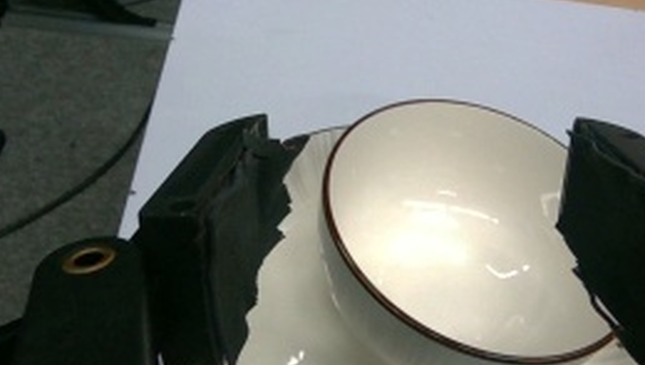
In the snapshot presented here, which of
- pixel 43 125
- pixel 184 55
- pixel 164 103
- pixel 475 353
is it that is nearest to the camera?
pixel 475 353

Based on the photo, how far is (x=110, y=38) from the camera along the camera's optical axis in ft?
4.355

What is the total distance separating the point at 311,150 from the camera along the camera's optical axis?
0.828 ft

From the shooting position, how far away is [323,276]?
237 mm

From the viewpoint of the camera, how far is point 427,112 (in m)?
0.212

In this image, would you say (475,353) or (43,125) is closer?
(475,353)

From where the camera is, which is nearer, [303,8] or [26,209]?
[303,8]

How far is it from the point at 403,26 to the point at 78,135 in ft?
2.988

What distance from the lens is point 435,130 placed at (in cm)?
21.6

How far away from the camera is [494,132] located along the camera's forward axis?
0.697 ft

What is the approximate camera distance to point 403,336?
0.504ft

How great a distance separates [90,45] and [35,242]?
1.813ft

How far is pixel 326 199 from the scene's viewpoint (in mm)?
171

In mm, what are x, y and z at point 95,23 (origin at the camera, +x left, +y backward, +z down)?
(559, -1355, -395)

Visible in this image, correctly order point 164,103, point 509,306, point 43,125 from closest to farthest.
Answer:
point 509,306
point 164,103
point 43,125

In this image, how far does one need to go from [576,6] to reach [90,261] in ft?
1.625

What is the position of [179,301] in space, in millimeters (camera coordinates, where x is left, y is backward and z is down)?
(19, -75, 16)

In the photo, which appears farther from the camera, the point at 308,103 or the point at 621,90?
the point at 621,90

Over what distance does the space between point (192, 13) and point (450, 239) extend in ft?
0.778

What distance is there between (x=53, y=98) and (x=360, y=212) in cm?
113.9

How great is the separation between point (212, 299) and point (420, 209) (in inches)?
6.46

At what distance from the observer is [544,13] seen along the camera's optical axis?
17.28 inches

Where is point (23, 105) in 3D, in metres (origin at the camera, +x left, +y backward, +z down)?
(0.612, -1.153, -0.161)
